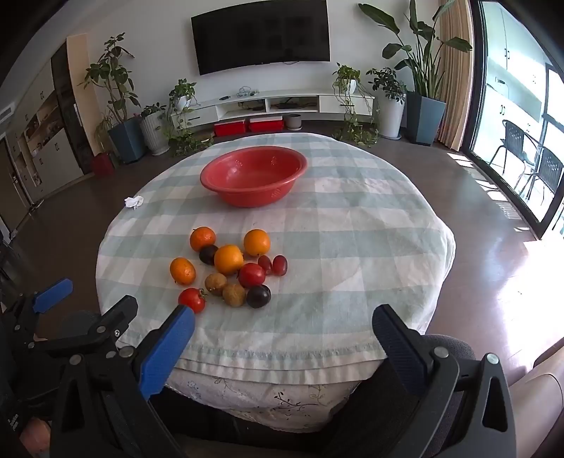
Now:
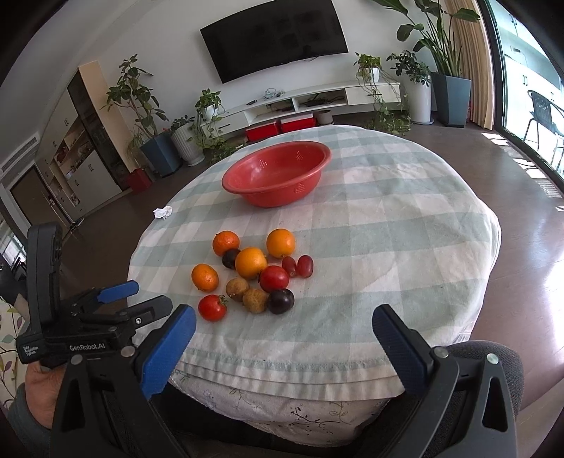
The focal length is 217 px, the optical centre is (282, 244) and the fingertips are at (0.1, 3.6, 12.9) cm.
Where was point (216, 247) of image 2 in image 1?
[194, 242]
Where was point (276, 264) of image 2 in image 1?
[253, 261]
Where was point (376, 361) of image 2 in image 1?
[347, 350]
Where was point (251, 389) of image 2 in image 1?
[236, 378]
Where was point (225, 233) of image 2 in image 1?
[203, 229]
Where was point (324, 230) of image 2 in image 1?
[296, 234]
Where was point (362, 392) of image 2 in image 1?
[337, 376]
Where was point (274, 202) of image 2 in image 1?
[250, 203]
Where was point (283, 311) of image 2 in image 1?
[262, 305]
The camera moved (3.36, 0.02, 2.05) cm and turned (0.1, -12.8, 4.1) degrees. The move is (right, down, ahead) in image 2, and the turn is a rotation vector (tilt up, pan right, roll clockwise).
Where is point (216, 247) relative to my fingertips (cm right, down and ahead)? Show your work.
In image 1: (194, 242)
Lens distortion: too large to triangulate
Depth by eye ~ 29.2 cm
Right of the camera ~ -9.2 cm
Down from the camera ~ 0.4 cm
From the fingertips = (right, down, depth) - fingertips = (-9.2, 0.4, 29.2) - (0.1, 3.6, 12.9) = (-9.3, -3.2, 16.3) cm
Between the fingers? no
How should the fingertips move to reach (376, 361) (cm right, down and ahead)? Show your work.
In image 1: (347, 350)
Lens distortion: too large to triangulate
Depth by eye ~ 15.3 cm
Right of the camera ~ 8.0 cm
Down from the camera ~ 10.0 cm
From the fingertips = (right, down, depth) - fingertips = (8.0, 10.0, 15.3) - (0.1, 3.6, 12.9) = (7.9, 6.4, 2.4) cm
Between the fingers? no
